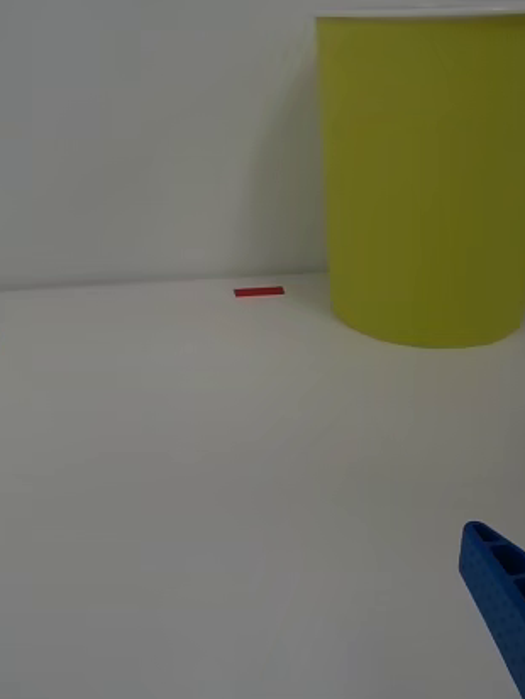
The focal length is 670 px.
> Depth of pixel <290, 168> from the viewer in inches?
23.7 in
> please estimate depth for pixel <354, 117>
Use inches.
17.8 in
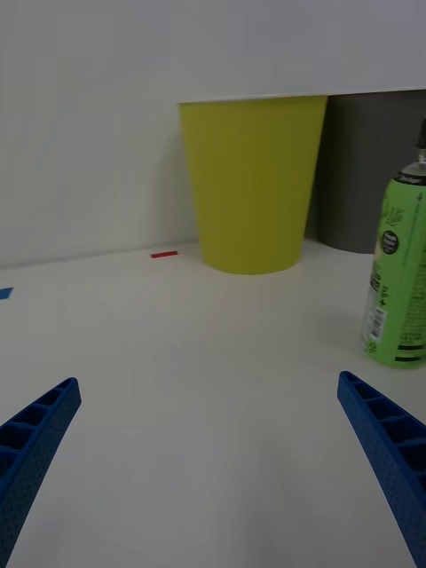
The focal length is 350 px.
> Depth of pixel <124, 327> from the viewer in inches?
15.8 in
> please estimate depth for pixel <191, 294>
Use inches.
18.2 in
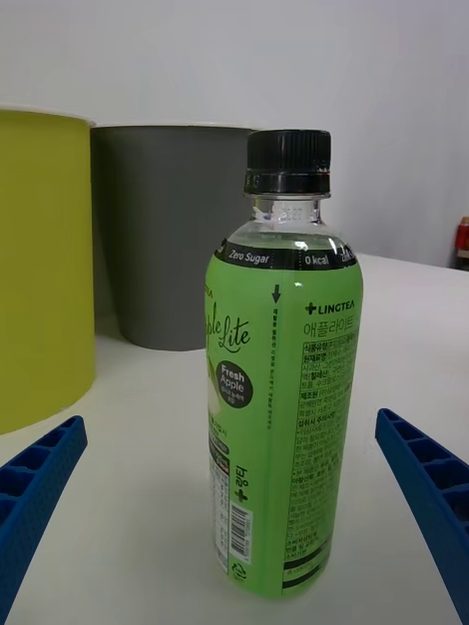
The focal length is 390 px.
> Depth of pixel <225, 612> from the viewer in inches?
7.1 in
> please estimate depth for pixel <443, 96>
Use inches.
47.1 in
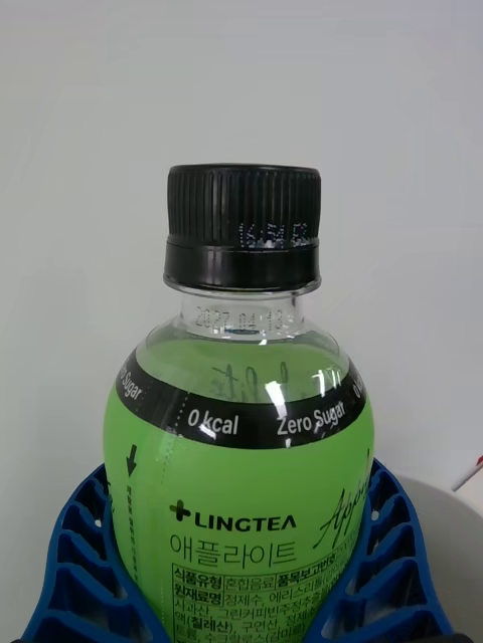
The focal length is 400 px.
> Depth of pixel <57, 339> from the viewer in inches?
8.7 in
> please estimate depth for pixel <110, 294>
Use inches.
9.0 in
